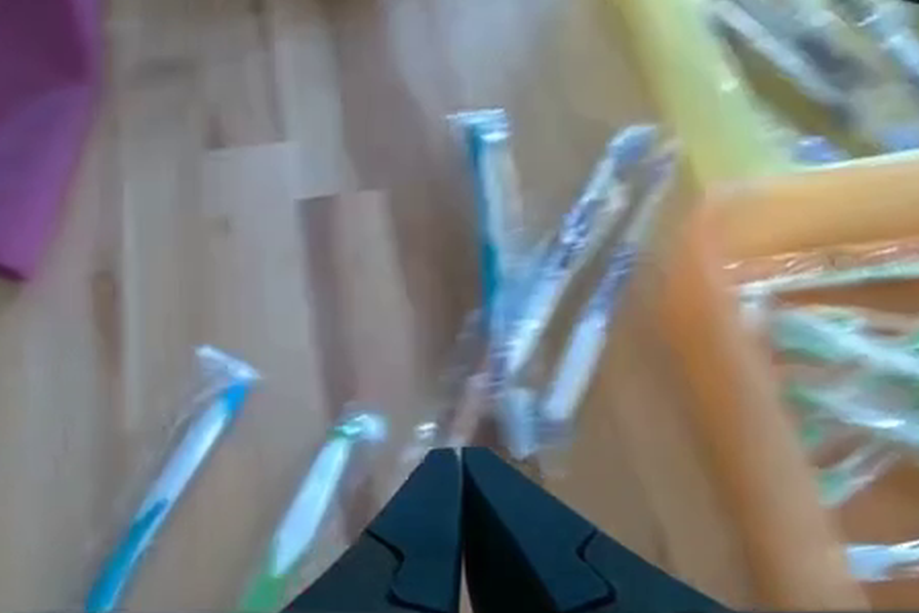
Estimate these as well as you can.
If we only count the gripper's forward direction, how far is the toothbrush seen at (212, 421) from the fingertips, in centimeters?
16.4 centimeters

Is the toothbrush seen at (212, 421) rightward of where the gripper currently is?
no

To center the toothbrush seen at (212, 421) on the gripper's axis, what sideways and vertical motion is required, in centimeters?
9.4 centimeters left and 7.2 centimeters down

